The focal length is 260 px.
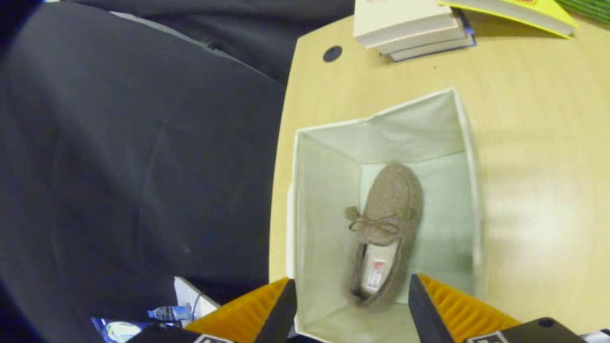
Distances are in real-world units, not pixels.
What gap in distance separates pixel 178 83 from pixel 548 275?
3.519 feet

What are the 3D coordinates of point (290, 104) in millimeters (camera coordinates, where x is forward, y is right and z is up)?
(631, -41, 191)

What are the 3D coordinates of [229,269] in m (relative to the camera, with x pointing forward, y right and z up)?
(0.990, -0.334, -0.462)

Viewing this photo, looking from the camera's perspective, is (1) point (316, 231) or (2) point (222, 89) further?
(2) point (222, 89)

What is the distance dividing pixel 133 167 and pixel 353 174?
2.383 feet

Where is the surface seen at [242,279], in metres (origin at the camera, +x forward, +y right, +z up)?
(1.028, -0.295, -0.531)

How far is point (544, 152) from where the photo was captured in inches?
9.33

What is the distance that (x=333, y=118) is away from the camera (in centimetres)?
51.6

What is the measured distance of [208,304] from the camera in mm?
652

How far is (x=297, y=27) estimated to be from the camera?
2.376 feet

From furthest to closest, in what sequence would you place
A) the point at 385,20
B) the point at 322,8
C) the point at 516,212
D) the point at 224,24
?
1. the point at 224,24
2. the point at 322,8
3. the point at 385,20
4. the point at 516,212

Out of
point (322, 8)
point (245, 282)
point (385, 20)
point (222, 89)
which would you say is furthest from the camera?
point (245, 282)

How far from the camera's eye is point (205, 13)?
25.79 inches

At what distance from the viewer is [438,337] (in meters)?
0.07

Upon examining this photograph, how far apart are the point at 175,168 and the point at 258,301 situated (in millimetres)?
834

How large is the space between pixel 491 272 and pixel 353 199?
237 mm

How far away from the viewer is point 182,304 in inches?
30.91

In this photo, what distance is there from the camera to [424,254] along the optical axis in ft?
1.04

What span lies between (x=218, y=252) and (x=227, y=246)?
1.92 inches

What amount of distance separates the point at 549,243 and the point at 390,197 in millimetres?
241

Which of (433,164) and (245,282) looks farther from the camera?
(245,282)

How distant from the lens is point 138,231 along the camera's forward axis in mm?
747

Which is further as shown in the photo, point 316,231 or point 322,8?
point 322,8
